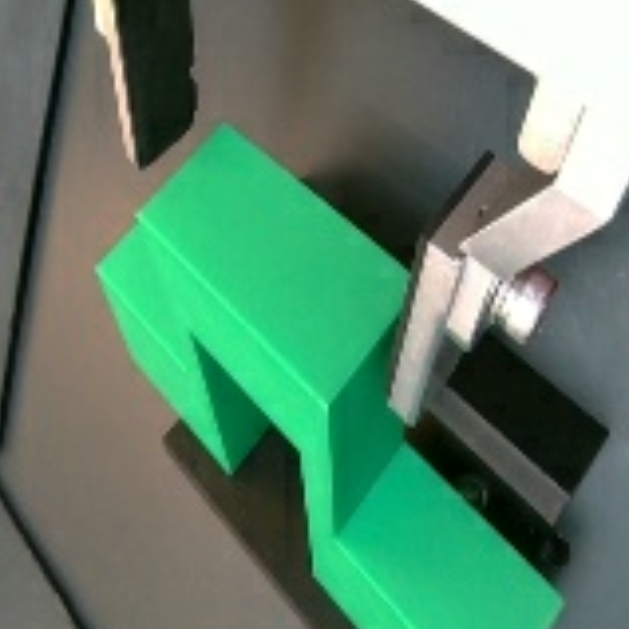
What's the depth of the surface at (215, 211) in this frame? 0.14 metres, roughly.
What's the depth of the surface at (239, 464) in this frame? 0.23 metres, roughly.
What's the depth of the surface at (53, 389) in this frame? 0.33 metres, roughly.
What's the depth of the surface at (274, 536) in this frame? 0.21 metres, roughly.
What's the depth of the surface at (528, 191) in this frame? 0.10 metres, roughly.
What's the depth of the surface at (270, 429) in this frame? 0.23 metres, roughly.
